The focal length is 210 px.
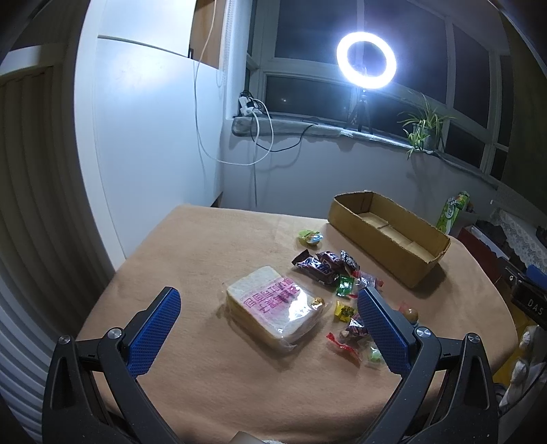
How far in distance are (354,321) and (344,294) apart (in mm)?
68

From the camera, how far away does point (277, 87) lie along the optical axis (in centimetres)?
129.1

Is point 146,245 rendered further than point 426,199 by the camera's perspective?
No

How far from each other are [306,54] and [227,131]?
100.5cm

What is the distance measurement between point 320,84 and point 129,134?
143.6 centimetres

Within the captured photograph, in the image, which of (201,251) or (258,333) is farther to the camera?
(201,251)

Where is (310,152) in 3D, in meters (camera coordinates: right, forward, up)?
(0.161, 0.784, 0.292)

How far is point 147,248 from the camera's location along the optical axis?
0.348 metres

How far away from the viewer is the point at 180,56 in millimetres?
348

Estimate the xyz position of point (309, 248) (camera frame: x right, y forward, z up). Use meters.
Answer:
(0.074, 0.388, -0.040)

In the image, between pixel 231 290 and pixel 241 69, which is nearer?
pixel 231 290

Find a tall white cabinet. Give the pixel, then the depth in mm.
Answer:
(147, 137), 338 mm

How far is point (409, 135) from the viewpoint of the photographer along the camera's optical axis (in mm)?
640

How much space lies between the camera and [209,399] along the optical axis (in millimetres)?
153

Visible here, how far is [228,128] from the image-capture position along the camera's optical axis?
76.0 cm

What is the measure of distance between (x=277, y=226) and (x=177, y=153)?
1.014ft

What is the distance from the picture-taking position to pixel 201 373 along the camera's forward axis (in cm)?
17.8

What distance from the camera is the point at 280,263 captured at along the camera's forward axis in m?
0.347
